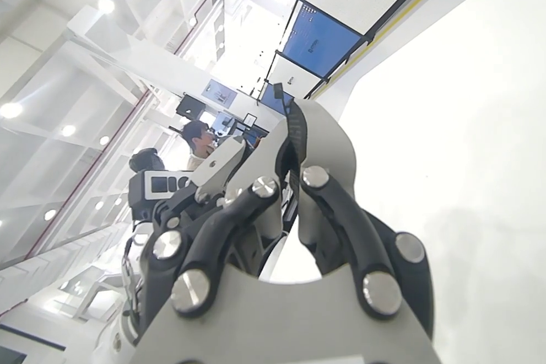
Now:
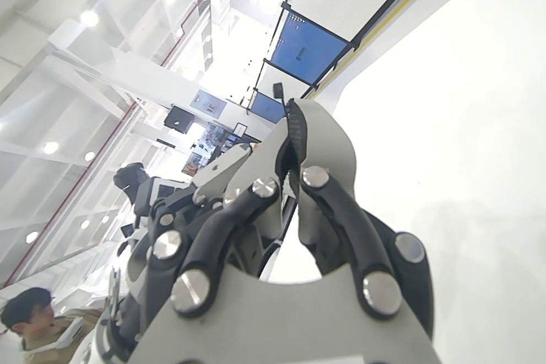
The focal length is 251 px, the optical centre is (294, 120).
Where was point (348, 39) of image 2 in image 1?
[362, 33]
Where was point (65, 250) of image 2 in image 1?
[81, 228]
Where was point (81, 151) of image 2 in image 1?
[97, 135]
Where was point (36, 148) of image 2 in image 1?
[54, 130]
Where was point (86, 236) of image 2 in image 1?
[100, 217]
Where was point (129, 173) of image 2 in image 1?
[143, 158]
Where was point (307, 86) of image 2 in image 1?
[318, 79]
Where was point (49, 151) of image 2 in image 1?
[66, 134]
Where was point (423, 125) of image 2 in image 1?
[434, 122]
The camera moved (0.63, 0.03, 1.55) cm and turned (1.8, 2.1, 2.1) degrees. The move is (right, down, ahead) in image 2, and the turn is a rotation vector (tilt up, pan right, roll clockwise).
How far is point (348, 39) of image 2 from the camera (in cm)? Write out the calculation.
In image 1: (362, 33)
Lens distortion: small
With the camera's turn undone = (362, 33) rotated by (-1.8, -2.1, -2.1) degrees = (349, 40)
Shift in x = 349 - 348 = 1 px, too small to triangulate
Estimated depth ≈ 324.8 cm
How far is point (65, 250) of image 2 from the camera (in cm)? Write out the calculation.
In image 1: (81, 228)
Lens distortion: too large to triangulate
Estimated depth ≈ 665.5 cm
